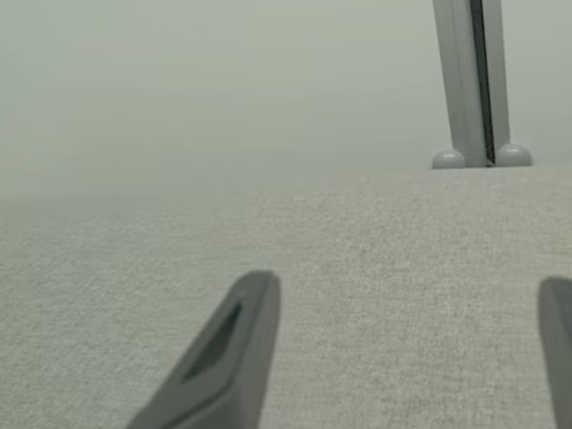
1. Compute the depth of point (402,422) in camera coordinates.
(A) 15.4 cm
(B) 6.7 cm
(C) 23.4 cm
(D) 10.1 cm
C
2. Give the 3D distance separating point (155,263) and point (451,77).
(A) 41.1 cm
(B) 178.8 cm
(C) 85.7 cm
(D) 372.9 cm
A
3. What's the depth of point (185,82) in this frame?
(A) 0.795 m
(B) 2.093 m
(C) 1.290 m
A
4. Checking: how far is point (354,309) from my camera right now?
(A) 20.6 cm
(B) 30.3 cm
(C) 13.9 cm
B
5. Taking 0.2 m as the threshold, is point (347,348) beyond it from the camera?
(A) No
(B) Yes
B
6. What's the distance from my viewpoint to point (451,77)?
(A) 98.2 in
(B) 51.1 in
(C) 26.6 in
C
